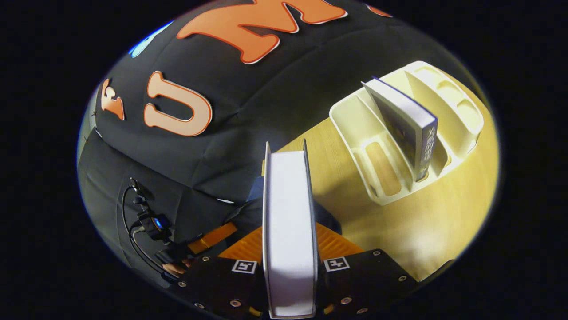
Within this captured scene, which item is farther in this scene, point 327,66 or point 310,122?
point 310,122

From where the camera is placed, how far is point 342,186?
0.397 meters

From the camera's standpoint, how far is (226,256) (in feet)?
0.243

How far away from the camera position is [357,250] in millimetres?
75

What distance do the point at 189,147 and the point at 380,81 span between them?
27.87 inches

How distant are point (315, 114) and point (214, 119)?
0.375 metres

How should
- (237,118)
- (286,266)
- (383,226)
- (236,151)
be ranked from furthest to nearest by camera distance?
(236,151)
(237,118)
(383,226)
(286,266)

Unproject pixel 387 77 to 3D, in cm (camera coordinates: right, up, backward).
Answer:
(24.4, 23.2, -20.6)

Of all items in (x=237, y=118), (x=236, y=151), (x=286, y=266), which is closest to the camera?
(x=286, y=266)

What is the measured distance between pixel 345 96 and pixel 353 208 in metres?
0.427

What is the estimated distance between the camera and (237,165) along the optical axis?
2.453 ft

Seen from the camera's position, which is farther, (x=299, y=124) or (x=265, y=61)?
(x=299, y=124)

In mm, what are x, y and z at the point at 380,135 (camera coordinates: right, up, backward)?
(287, 95, -346)

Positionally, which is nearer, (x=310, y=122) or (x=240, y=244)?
(x=240, y=244)

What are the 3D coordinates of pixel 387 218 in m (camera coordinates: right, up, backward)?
(0.256, -0.153, -0.262)

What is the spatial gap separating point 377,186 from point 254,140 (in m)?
0.518

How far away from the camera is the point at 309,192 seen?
11.7 cm

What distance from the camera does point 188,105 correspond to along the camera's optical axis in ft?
1.118

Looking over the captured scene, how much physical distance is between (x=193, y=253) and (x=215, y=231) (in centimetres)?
6.9

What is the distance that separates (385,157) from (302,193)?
1.109ft

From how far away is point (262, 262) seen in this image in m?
0.072

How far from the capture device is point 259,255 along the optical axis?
80mm

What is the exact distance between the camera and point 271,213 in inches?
4.36
